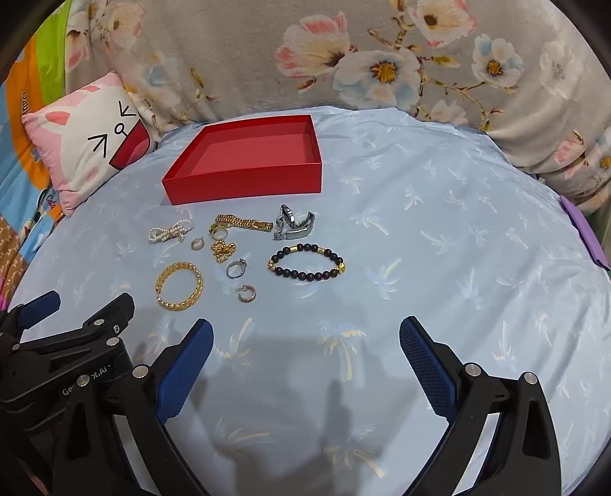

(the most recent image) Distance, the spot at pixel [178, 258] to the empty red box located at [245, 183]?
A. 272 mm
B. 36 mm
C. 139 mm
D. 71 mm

C. 139 mm

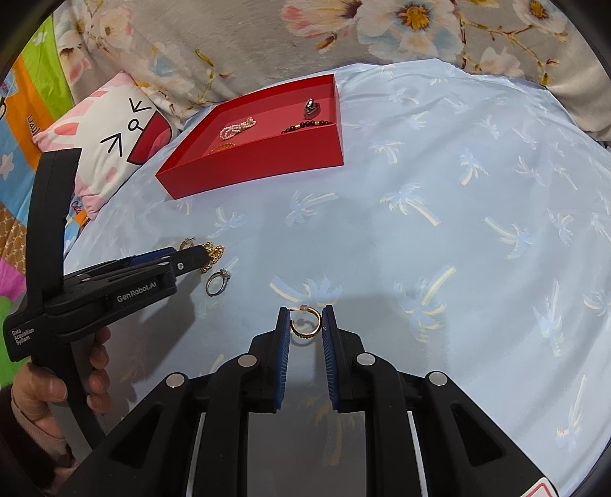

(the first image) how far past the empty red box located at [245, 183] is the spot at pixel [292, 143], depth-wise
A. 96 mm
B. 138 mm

B. 138 mm

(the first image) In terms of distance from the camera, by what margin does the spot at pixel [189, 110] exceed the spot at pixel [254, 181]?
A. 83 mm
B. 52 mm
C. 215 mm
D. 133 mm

C. 215 mm

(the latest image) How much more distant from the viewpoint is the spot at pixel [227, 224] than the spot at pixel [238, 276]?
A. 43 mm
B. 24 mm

A. 43 mm

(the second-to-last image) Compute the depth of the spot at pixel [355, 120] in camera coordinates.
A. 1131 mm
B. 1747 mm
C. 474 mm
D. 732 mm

C. 474 mm

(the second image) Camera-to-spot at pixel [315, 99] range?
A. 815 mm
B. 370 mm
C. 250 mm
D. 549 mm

B. 370 mm

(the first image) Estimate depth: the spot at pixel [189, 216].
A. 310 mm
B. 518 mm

A. 310 mm

